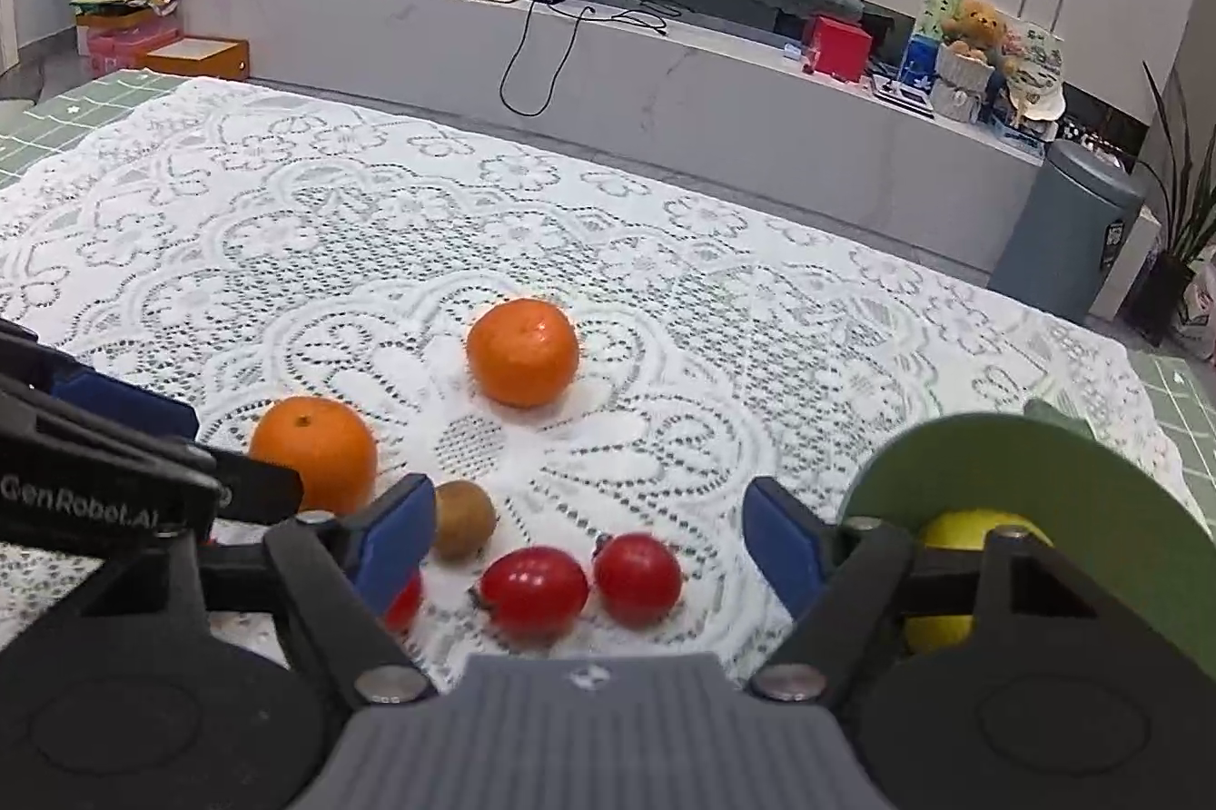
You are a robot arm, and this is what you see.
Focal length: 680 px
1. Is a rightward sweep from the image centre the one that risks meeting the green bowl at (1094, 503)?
Yes
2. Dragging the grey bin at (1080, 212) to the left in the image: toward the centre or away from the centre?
Toward the centre
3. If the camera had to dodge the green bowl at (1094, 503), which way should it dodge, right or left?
Left
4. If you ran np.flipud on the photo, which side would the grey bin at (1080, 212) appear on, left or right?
Right
